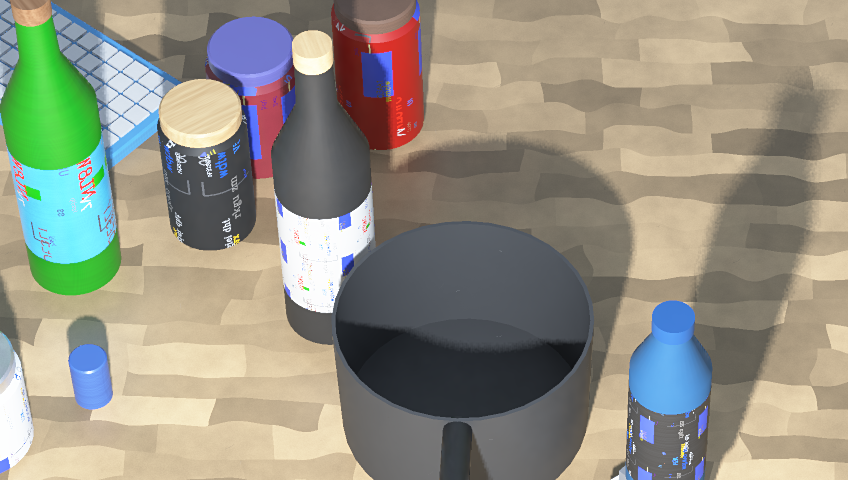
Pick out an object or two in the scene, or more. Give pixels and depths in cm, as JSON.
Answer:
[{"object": "cylinder", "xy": [90, 376], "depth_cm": 231.4}]

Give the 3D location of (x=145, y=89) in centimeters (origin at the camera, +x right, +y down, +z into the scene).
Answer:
(-24.1, -13.0, 256.0)

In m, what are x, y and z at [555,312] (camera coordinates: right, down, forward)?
(0.104, 0.057, 2.337)

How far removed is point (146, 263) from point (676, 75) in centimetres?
49.6

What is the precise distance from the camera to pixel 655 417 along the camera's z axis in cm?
209.9

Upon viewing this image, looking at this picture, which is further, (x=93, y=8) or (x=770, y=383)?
(x=93, y=8)

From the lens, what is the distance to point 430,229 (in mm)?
2312

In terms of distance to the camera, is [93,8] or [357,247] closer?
[357,247]

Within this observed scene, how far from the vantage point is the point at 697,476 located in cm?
216.2

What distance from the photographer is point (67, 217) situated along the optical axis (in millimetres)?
2357

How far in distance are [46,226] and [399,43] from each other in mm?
327

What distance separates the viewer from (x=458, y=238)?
7.625 feet

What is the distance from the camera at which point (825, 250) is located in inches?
95.94

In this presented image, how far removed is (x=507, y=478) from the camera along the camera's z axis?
2.245 m

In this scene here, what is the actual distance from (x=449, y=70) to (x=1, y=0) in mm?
408

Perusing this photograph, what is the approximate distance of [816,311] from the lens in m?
2.393

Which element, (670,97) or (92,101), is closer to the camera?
(92,101)

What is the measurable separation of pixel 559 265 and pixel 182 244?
0.349 metres
